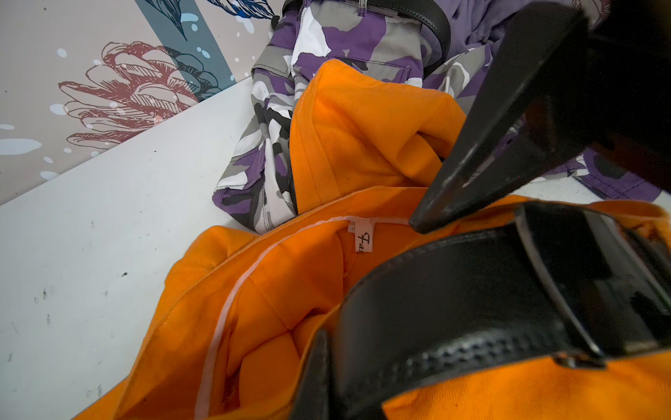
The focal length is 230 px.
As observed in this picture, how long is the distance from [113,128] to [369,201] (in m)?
0.515

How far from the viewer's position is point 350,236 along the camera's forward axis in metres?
0.224

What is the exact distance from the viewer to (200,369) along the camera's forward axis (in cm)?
14.8

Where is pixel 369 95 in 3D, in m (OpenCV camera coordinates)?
(0.039, -0.114, 0.261)

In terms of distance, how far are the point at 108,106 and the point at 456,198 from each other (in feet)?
1.892

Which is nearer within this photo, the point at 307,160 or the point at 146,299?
the point at 307,160

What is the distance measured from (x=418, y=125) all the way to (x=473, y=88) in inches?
5.19

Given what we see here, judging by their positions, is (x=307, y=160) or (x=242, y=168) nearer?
(x=307, y=160)

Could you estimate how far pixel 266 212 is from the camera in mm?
257

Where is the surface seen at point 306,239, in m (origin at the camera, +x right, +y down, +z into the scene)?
(-0.024, 0.028, 0.207)

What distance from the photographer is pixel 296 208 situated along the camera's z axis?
0.783 feet

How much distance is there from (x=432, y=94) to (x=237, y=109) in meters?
0.337

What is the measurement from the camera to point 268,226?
0.843 feet

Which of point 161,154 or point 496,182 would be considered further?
point 161,154

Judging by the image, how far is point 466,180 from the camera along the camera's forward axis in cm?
9.0

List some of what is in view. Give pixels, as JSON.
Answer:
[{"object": "strap", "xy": [436, 290]}]

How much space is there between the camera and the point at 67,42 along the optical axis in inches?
13.86

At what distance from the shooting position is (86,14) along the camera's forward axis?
1.141 feet
